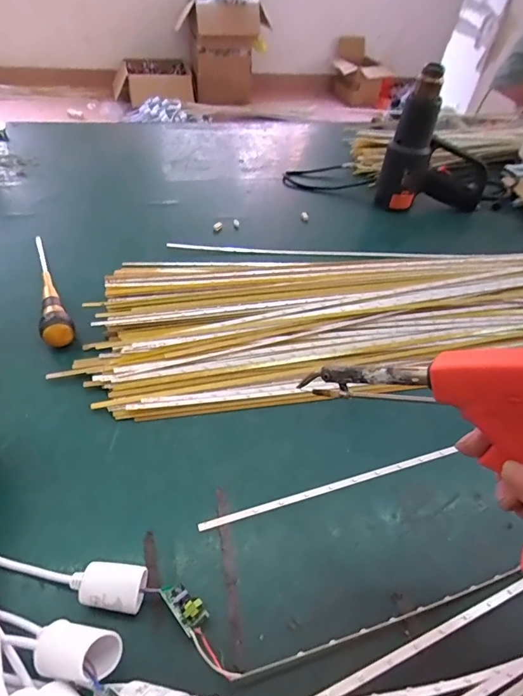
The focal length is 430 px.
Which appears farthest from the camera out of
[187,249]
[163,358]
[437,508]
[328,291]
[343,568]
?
[187,249]

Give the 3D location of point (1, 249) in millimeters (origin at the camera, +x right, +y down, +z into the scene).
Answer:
(-386, -147, 631)

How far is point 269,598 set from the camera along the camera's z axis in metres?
0.338

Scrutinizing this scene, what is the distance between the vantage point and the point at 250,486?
40.2 centimetres

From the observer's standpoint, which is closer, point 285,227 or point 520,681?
point 520,681

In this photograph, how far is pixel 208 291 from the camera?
0.520m

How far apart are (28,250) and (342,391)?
53.4cm

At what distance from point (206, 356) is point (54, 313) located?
18.6 centimetres

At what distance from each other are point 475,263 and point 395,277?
0.125 meters

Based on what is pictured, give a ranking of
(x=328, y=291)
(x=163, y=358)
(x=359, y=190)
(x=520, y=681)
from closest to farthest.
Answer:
(x=520, y=681) < (x=163, y=358) < (x=328, y=291) < (x=359, y=190)

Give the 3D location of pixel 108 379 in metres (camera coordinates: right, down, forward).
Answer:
(-0.165, 0.034, 0.459)

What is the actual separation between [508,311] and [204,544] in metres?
0.463

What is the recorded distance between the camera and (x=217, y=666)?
294 mm

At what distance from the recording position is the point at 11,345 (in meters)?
0.503

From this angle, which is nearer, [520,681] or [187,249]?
[520,681]

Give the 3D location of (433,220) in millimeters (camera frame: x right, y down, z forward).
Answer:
(323, -239, 797)

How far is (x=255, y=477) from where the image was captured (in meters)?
0.409

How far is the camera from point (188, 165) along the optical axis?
0.866 m

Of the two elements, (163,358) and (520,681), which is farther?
(163,358)

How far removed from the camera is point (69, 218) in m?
0.705

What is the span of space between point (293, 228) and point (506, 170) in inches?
19.14

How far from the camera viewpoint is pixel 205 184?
81.6 cm

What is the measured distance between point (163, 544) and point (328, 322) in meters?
0.301
